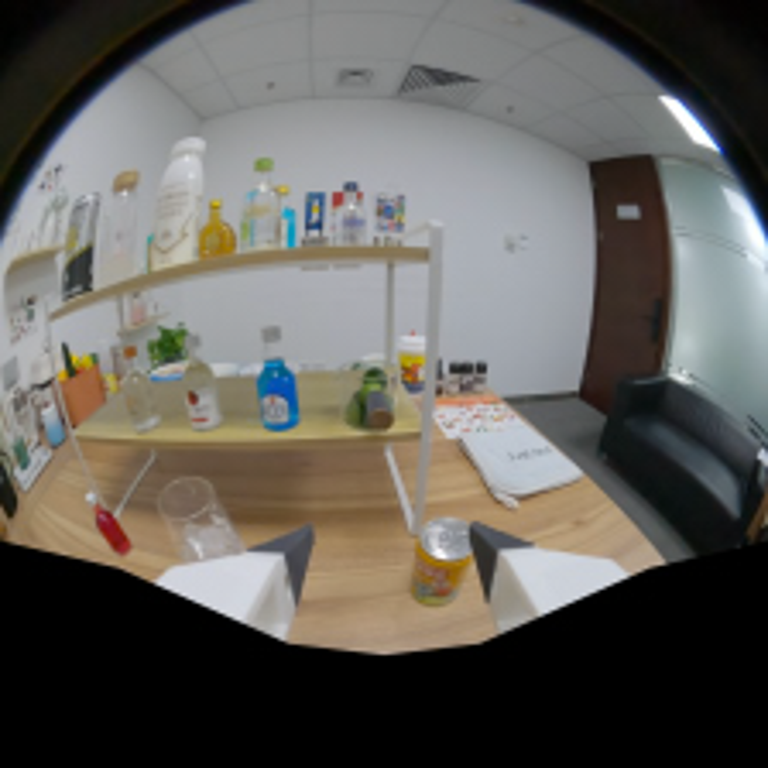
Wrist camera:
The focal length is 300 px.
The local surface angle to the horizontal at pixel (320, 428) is 2°.
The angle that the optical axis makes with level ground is 21°.
